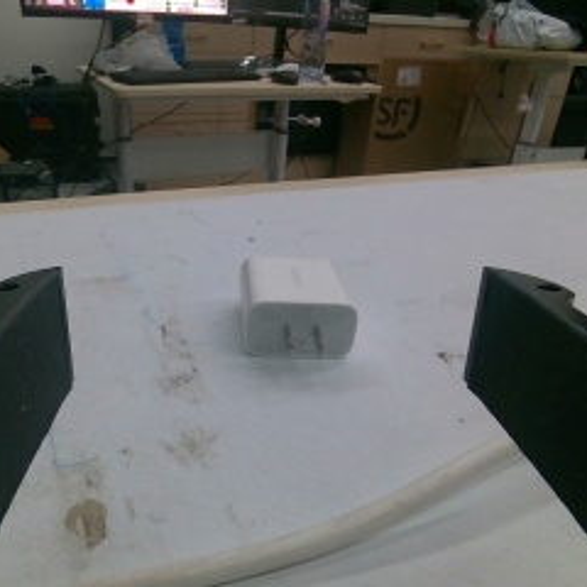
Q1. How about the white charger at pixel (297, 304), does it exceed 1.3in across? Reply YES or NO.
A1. YES

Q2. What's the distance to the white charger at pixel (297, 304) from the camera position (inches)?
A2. 9

